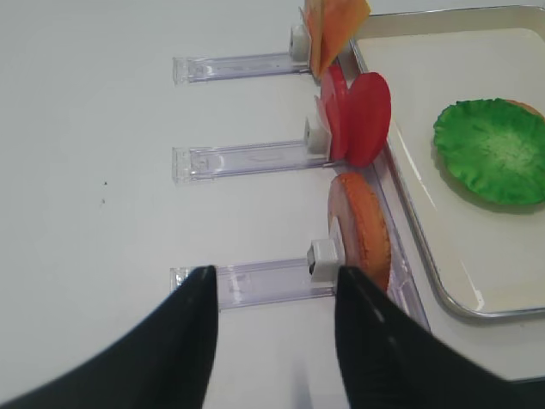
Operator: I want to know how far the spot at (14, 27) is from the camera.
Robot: 0.527 meters
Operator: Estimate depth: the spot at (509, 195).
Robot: 0.354 meters
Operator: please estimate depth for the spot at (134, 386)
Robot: 0.065 meters
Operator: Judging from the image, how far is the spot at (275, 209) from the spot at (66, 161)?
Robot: 0.205 meters
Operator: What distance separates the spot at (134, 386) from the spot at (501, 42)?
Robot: 0.550 meters
